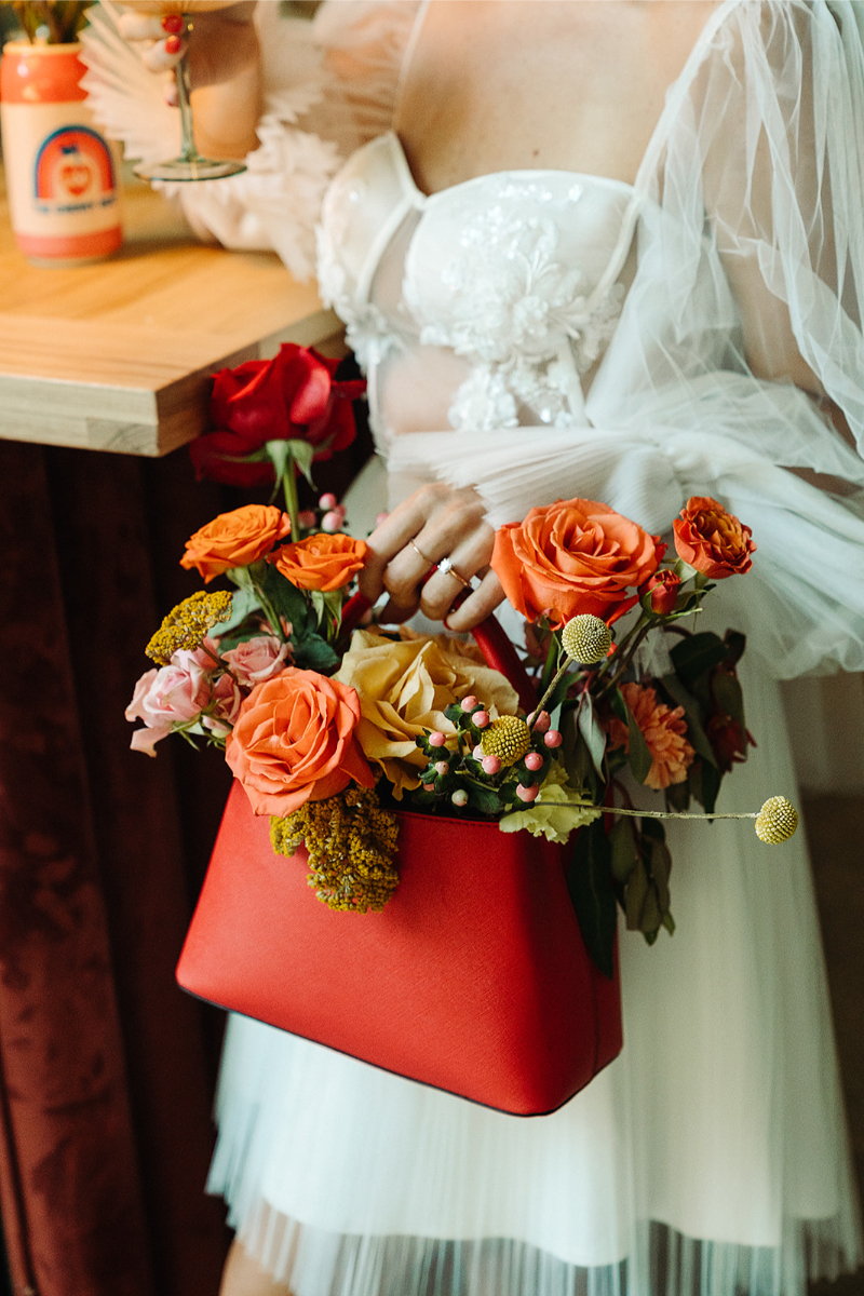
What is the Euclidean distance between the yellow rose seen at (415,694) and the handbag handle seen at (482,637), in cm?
Approximately 7.1 cm.
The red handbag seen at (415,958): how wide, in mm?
Approximately 275 mm.
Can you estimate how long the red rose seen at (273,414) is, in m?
Approximately 0.125 m.
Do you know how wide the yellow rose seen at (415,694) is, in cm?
Approximately 8.7 cm.
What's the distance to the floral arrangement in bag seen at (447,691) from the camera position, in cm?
Approximately 92.0 cm.
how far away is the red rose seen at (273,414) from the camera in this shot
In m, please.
Approximately 1.025 m.
